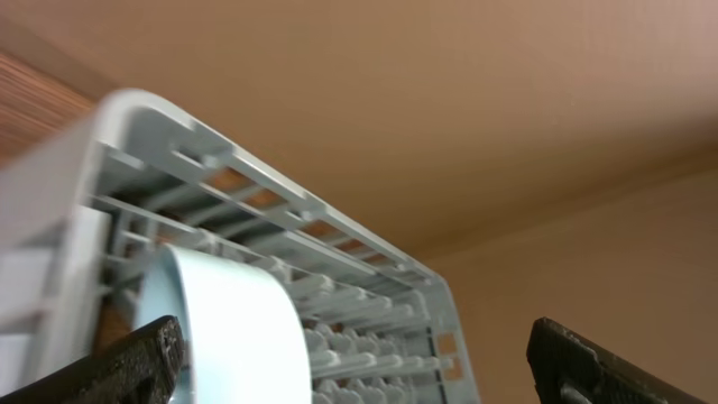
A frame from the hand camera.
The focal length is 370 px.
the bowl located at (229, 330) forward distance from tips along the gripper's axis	1 inch
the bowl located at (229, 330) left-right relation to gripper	left
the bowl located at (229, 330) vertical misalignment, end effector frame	down by 0.9 inches
